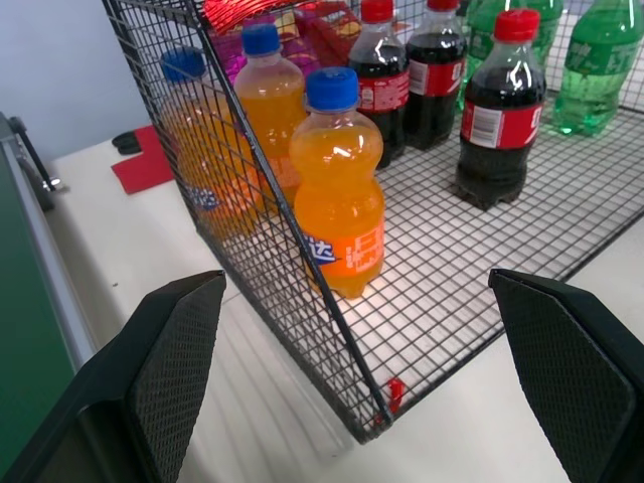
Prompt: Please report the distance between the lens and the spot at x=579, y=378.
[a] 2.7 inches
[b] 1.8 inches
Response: a

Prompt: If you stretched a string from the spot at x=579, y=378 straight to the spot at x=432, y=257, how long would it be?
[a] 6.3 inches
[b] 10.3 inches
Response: b

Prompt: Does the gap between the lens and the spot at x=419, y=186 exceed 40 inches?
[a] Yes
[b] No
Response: b

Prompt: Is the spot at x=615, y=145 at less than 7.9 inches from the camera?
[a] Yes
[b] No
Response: b

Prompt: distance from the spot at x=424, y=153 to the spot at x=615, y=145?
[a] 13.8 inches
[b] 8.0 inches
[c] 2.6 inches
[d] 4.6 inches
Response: b

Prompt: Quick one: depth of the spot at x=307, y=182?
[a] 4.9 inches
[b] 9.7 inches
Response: b

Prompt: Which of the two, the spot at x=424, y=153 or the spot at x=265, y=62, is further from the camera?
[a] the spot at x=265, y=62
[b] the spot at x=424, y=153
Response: b

